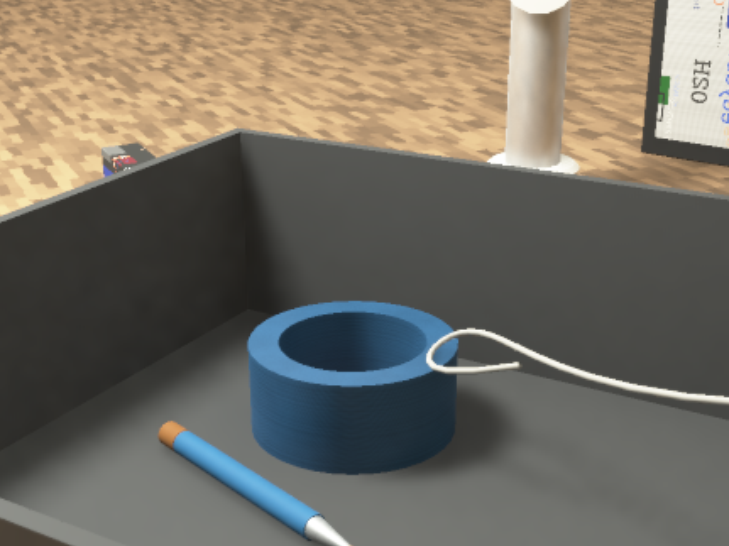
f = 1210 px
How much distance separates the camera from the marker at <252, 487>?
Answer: Roughly 55.2 cm from the viewpoint.
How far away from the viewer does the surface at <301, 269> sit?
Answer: Close to 75.1 cm.
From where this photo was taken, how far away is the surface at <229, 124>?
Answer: Looks like 126.7 cm.
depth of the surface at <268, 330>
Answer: It's roughly 63.0 cm from the lens.
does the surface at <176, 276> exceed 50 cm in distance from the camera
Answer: Yes.
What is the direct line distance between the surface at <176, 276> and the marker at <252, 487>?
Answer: My estimate is 19.6 cm.
